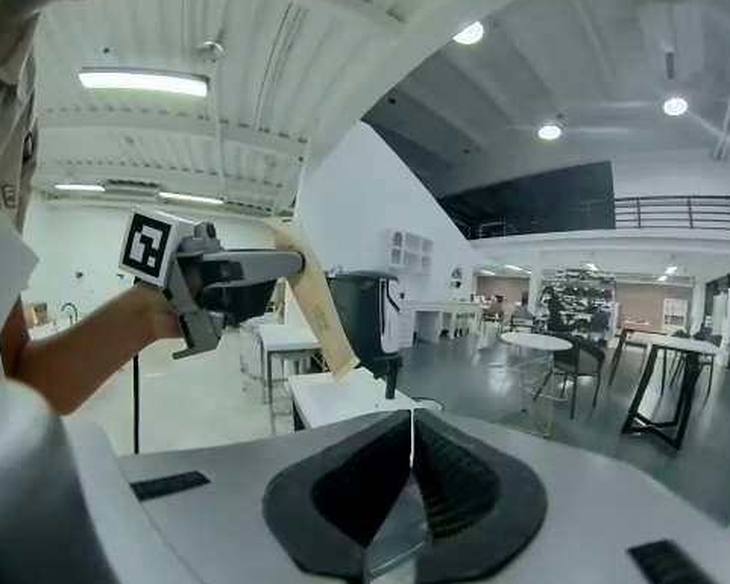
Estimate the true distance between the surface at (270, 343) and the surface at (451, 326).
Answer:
Best guess: 12.6 ft.
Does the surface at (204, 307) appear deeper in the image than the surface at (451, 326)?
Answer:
No
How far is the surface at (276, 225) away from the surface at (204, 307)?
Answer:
Close to 0.4 ft.
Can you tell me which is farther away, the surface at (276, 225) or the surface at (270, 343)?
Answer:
The surface at (270, 343) is deeper.
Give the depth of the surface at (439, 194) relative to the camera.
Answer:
Roughly 27.4 ft.
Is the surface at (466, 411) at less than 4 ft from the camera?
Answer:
No
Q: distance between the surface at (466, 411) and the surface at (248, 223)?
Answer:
Straight line: 17.4 ft.
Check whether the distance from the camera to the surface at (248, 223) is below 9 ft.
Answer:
No
